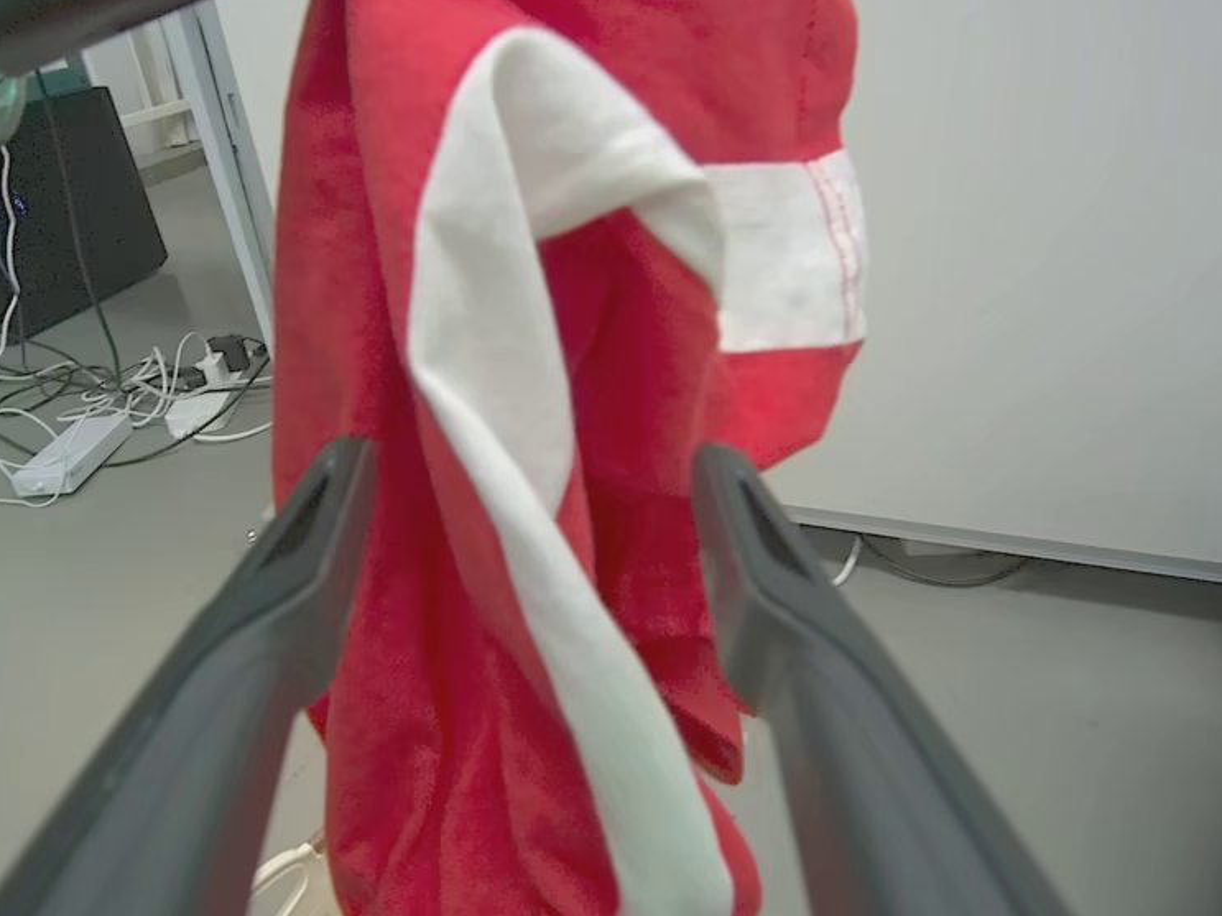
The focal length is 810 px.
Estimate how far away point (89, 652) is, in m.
0.863
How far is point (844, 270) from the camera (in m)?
0.152
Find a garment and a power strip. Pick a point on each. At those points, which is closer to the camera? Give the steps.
Garment: pixel (601, 168), depth ~ 10.0 cm
Power strip: pixel (60, 467), depth ~ 118.8 cm
Compare the depths: 10.0 < 118.8
Closer to the camera: garment
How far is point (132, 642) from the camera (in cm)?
86.8
